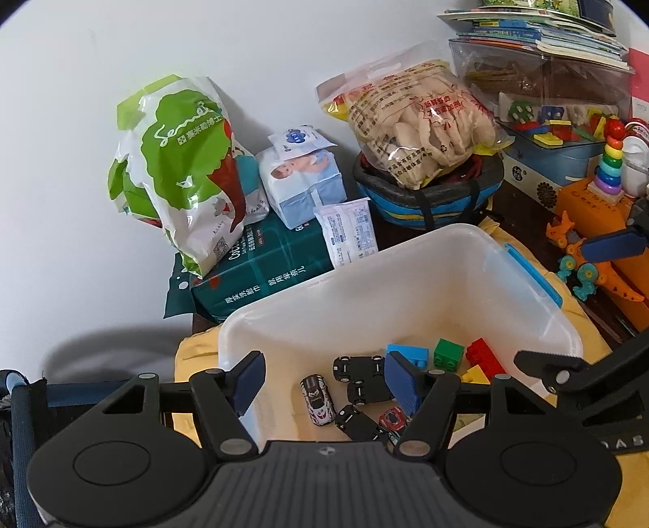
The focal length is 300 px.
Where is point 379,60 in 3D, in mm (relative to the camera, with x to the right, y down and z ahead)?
(101, -419, 433)

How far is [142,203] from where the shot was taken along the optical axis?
0.376 meters

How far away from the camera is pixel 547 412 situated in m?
0.062

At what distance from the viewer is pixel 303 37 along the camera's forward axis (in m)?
0.377

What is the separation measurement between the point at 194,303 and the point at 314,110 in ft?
1.286

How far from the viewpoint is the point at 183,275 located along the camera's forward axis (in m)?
0.514

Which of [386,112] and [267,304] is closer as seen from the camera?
[267,304]

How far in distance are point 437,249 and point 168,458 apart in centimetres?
28.4

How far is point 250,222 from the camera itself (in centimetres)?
47.2

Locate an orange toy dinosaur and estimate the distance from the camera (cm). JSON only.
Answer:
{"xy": [579, 260], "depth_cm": 30.6}

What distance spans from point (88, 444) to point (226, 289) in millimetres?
404

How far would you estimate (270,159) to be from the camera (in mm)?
421

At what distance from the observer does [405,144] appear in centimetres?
38.8

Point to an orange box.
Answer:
(588,211)

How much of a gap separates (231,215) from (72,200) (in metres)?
0.364

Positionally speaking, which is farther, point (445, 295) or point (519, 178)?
point (519, 178)

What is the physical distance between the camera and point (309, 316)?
295mm

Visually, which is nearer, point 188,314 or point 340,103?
point 340,103

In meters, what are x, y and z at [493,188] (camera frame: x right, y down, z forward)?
(0.255, -0.150, 0.387)
